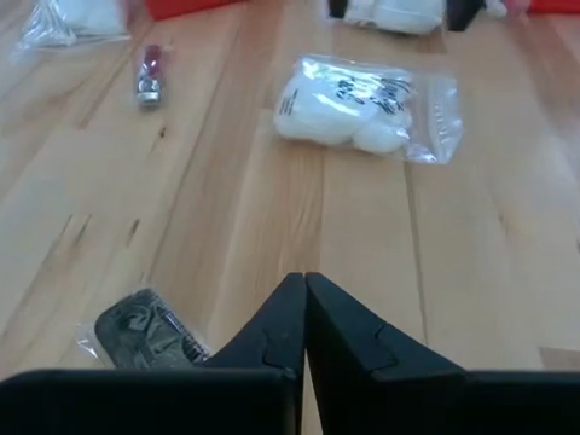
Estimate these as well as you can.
> To grab the dark sachet @ (x=141, y=332), should the gripper head left or right in the camera's view? Answer in JSON.
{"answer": "left"}
> If each object's y is its pixel distance from the top edge of the image, which is nearer zero, the white lumpy packet @ (x=360, y=103) or the dark sachet @ (x=141, y=332)? Answer in JSON.
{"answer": "the white lumpy packet"}
> Which direction, right or left, in the image should the white lumpy packet @ (x=360, y=103) be carried to place it onto the dark sachet @ (x=141, y=332)? Answer in JSON.
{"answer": "left"}
